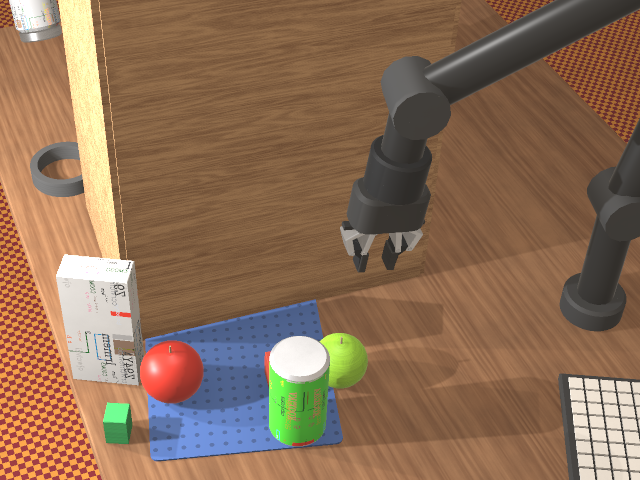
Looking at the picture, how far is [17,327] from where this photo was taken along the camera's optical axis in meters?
2.52

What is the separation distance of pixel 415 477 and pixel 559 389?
22.4 centimetres

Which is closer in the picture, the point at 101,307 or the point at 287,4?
the point at 287,4

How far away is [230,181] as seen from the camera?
1.28 meters

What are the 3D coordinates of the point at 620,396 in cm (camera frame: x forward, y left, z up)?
(134.6, -35.7, -18.6)

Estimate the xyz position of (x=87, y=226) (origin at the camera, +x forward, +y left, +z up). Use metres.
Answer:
(1.556, 0.319, 0.019)

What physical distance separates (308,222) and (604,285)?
0.38m

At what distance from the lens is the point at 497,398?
4.459ft

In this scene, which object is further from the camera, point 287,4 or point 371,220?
point 371,220

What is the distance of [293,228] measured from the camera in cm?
136.7

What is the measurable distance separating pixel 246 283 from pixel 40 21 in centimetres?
54.5

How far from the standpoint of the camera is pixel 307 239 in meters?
1.39

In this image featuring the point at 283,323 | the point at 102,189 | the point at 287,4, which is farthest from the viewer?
the point at 283,323

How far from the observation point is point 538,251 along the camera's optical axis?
155.2 cm

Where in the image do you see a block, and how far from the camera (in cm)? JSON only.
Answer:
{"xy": [117, 423], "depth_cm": 126.4}

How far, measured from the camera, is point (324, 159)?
4.299 feet

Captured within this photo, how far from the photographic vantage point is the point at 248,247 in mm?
1362

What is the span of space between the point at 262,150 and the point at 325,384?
26.9 centimetres
